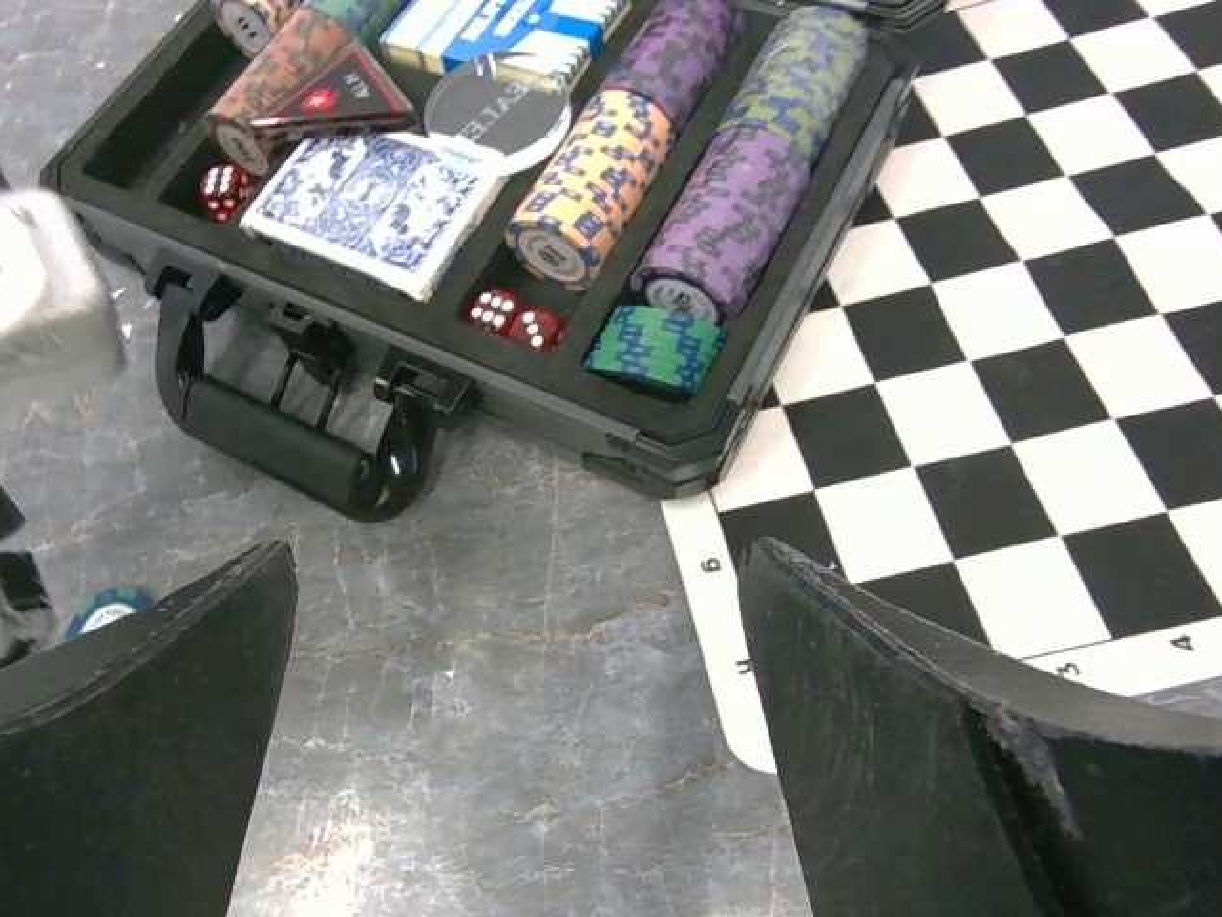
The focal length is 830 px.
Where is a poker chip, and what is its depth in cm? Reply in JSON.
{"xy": [592, 182], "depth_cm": 29.6}
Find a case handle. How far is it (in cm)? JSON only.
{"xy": [369, 486], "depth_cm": 31.4}
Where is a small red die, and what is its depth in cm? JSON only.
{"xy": [228, 182], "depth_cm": 35.7}
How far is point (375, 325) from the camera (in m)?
0.305
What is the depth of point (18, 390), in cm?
17.6
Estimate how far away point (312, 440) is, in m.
0.324
